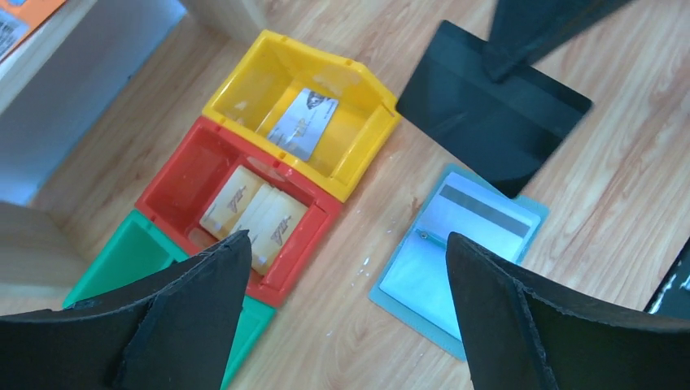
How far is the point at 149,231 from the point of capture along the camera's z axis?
1.143ft

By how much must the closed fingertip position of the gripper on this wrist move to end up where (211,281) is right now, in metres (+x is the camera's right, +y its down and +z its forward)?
(-0.041, 0.008, -0.043)

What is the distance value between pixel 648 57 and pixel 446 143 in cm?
30.2

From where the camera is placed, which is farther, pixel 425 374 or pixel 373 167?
pixel 373 167

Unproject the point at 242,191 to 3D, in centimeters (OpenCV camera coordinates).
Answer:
(-12.8, -0.9, 41.4)

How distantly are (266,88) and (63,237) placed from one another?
358 millimetres

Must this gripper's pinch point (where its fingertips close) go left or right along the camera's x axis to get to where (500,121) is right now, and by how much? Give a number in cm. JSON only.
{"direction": "right", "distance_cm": 7.3}

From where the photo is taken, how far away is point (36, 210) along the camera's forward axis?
50.8cm

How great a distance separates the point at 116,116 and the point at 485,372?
0.62 meters

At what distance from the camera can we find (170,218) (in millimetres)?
379

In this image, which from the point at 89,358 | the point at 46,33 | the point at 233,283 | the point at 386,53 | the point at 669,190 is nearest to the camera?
the point at 89,358

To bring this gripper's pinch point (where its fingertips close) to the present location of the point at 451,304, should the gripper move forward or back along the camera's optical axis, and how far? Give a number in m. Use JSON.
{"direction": "forward", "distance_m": 0.161}

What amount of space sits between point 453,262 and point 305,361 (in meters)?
0.26

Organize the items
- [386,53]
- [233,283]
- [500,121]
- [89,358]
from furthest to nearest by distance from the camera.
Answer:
[386,53]
[500,121]
[233,283]
[89,358]

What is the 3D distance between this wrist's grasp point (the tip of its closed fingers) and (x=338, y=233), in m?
0.23

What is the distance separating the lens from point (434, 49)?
0.595ft

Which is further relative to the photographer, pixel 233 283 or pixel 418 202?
pixel 418 202

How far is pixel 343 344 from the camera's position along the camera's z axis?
337 millimetres

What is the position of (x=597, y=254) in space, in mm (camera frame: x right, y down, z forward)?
(212, 48, 300)

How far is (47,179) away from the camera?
0.54 m

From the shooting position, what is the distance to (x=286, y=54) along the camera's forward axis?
395 millimetres

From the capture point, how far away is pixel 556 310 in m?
0.07

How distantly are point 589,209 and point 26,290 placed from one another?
1.824ft

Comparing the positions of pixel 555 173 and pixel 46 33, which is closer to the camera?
pixel 46 33

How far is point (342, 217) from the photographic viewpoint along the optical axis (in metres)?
0.38

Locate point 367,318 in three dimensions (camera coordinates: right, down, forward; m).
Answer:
(0.015, 0.116, 0.338)

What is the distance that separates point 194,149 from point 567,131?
1.159ft
